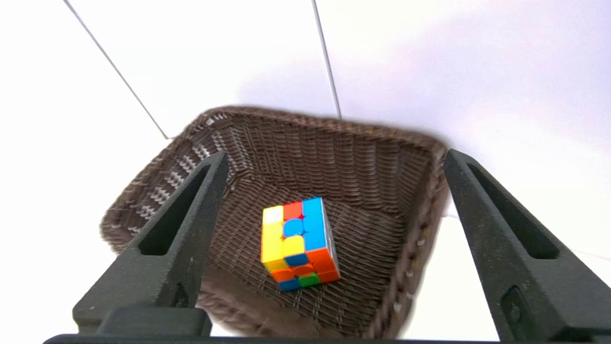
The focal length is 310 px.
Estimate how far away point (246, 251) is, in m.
0.354
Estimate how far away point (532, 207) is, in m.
0.265
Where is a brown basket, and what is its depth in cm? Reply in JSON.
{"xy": [302, 156], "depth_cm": 35.8}
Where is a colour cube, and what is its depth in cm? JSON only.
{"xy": [298, 247], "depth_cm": 26.0}
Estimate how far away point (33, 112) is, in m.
0.416
